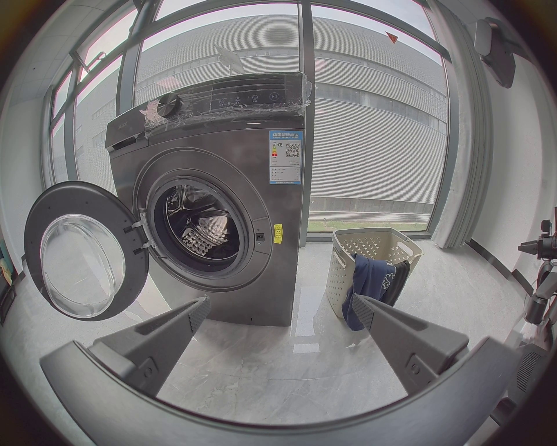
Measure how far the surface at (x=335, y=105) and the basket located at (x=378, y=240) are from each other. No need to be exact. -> I'd say 93 cm.
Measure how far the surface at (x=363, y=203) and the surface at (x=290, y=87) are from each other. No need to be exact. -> I'd say 116 cm.
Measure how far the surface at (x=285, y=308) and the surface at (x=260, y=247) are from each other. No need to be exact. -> I'd say 28 cm.
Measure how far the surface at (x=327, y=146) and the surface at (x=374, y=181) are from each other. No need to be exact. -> I'd say 49 cm.
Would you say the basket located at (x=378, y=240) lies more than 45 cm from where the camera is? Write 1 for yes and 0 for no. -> 1
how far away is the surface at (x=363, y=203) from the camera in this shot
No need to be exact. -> Roughly 116 cm.
